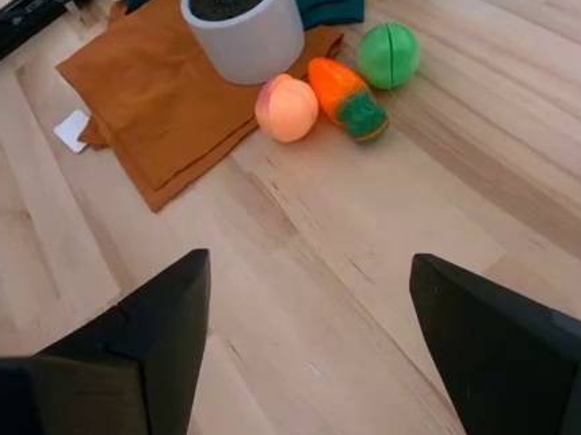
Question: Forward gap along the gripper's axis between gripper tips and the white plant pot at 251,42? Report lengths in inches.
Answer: 11.6 inches.

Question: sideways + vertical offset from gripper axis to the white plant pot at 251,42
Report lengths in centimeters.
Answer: The gripper should go 2.2 centimeters to the left and 4.7 centimeters up.

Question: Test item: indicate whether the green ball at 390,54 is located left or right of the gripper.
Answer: From what I can see, right.

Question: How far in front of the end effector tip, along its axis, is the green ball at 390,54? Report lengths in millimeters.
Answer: It's 253 millimeters.

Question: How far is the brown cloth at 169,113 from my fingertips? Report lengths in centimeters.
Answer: I estimate 34.2 centimeters.

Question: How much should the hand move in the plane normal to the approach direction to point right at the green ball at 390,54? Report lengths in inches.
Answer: To center the green ball at 390,54 on the tool axis, the gripper moves 3.3 inches to the right and 1.5 inches up.

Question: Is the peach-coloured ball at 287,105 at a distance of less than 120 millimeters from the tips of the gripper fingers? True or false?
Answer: false

